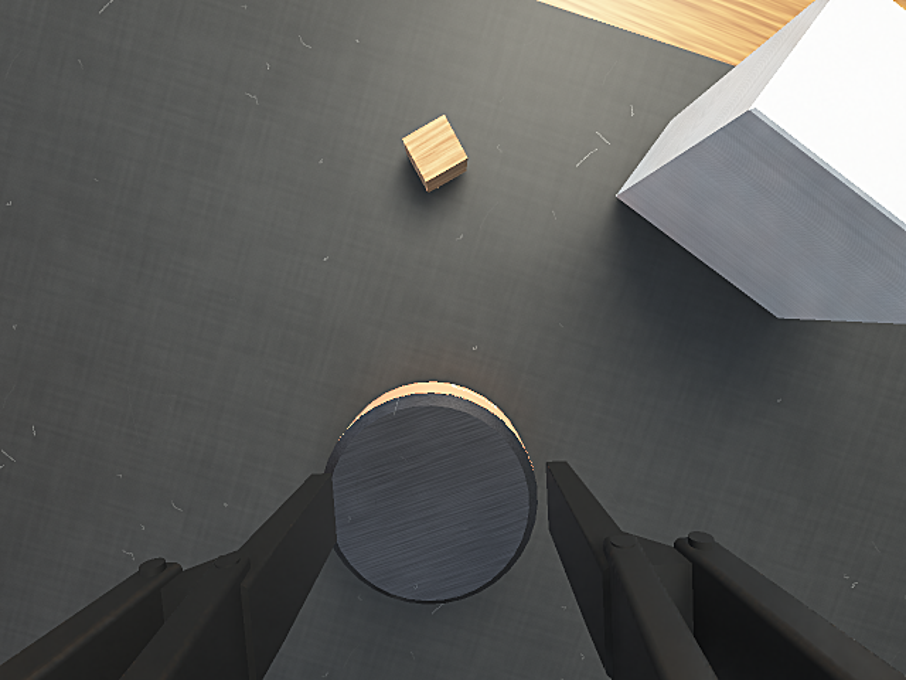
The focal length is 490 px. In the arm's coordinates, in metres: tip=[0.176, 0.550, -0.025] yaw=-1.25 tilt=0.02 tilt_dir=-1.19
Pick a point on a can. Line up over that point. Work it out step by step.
Can: pixel (432, 493)
Where the gripper would land: (442, 468)
Offset right in the image ≈ -0.004 m
Offset up in the image ≈ -0.009 m
Image right, in the arm's axes = (cos(yaw), sin(yaw)) = (cos(-1.25), sin(-1.25)) = (0.315, -0.949)
Image up, in the arm's axes = (-sin(yaw), cos(yaw)) = (0.949, 0.315)
Move = offset right × image right + offset up × image up = -0.004 × (0.315, -0.949) + (-0.009) × (0.949, 0.315) = (-0.010, 0.001) m
Target = tip + move = (0.176, 0.550) + (-0.010, 0.001) = (0.166, 0.551) m
Distance to move = √((-0.010)² + 0.001²) = 0.010 m
Lined up before the move (within 0.02 m)? 0.010 < 0.02, so yes
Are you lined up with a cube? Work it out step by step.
Cube: pixel (435, 153)
Where the gripper would land: (442, 468)
Offset right in the image ≈ 0.005 m
Offset up in the image ≈ 0.122 m
Image right, in the arm's axes = (cos(yaw), sin(yaw)) = (cos(-1.25), sin(-1.25)) = (0.315, -0.949)
Image up, in the arm's axes = (-sin(yaw), cos(yaw)) = (0.949, 0.315)
Move = offset right × image right + offset up × image up = 0.005 × (0.315, -0.949) + 0.122 × (0.949, 0.315) = (0.117, 0.034) m
Target = tip + move = (0.176, 0.550) + (0.117, 0.034) = (0.293, 0.584) m
Distance to move = √(0.117² + 0.034²) = 0.122 m
Lined up (within 0.02 m)? 0.122 ≥ 0.02, so no
